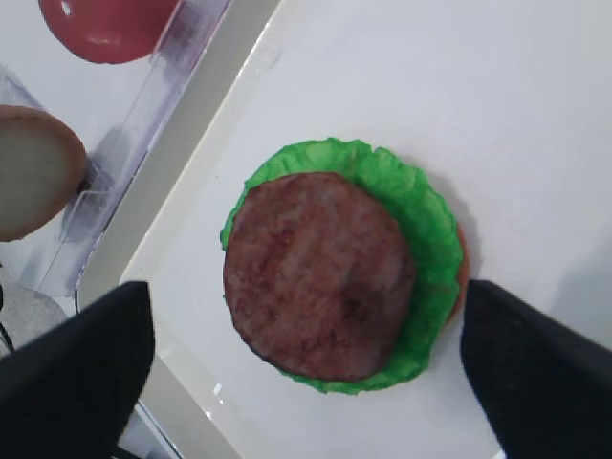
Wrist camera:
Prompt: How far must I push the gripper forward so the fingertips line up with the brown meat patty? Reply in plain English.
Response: 6.4 cm more.

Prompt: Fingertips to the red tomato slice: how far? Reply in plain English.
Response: 20.4 cm, roughly.

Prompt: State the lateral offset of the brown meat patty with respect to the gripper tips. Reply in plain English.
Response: 0.5 cm to the right, roughly.

